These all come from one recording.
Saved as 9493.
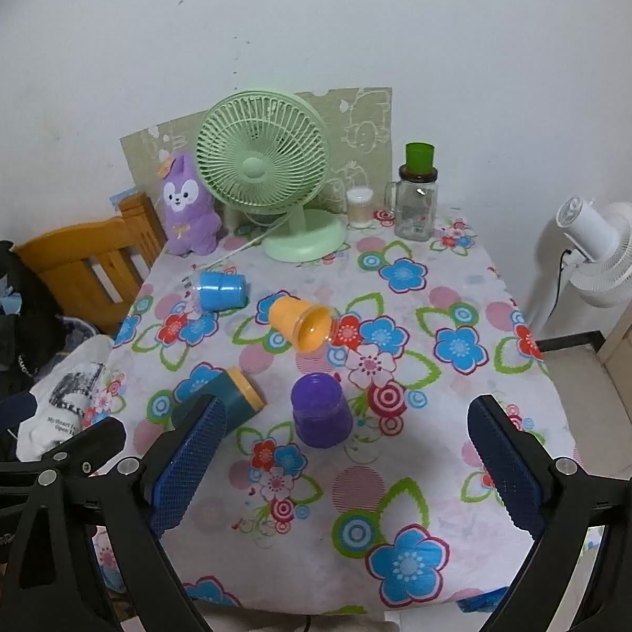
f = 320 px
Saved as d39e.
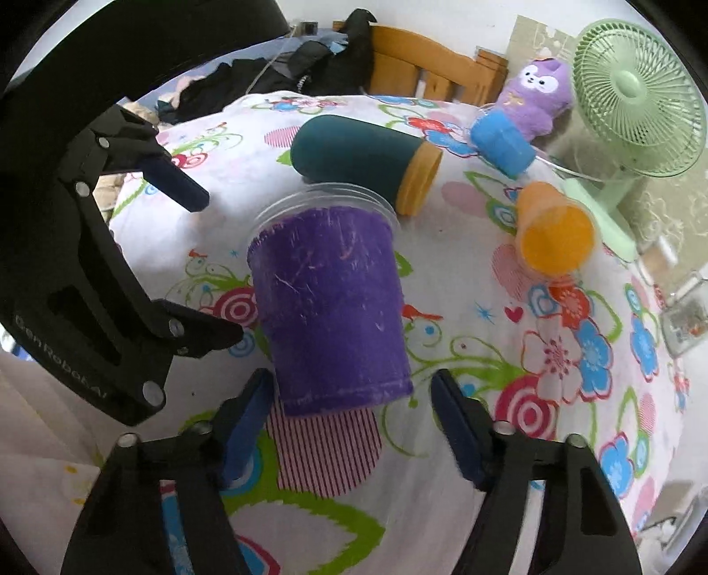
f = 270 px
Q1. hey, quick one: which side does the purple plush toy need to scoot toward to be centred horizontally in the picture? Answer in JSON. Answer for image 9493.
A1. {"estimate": "right"}

